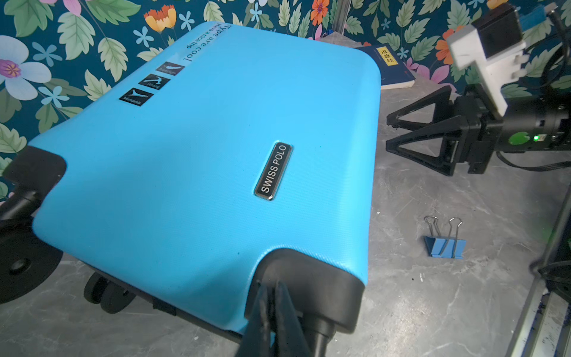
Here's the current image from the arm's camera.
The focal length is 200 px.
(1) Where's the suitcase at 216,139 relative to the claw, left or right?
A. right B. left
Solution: B. left
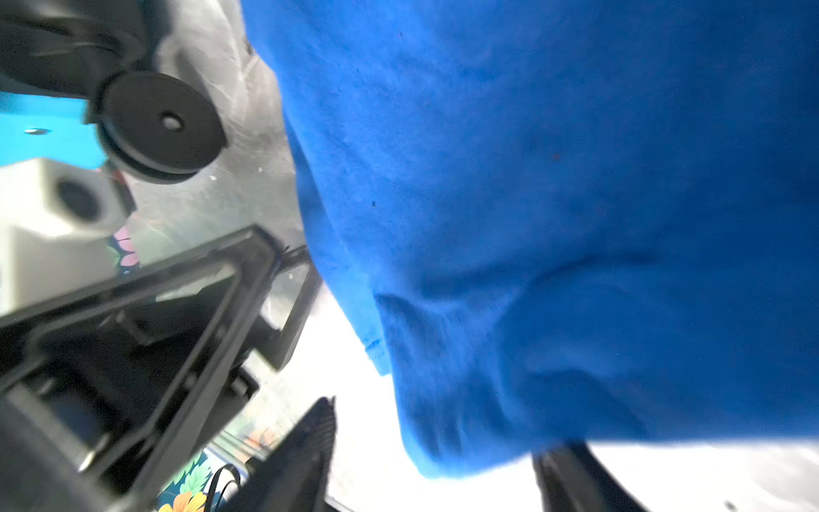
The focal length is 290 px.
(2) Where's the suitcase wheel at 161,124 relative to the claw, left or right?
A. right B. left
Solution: B. left
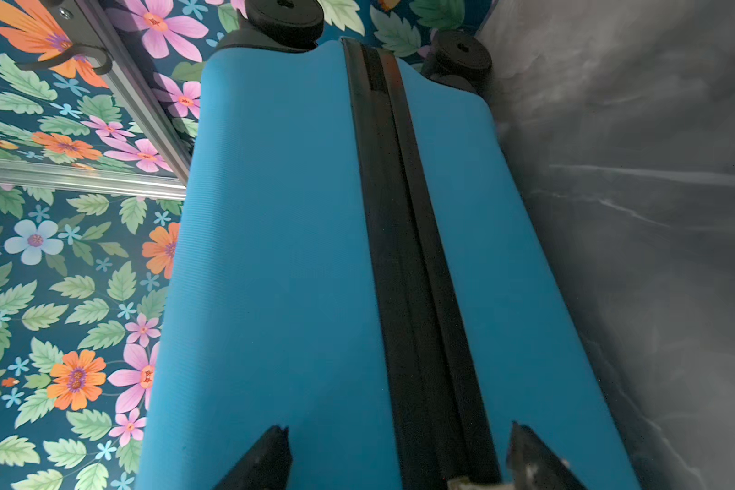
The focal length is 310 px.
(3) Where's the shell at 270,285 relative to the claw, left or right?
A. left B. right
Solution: A. left
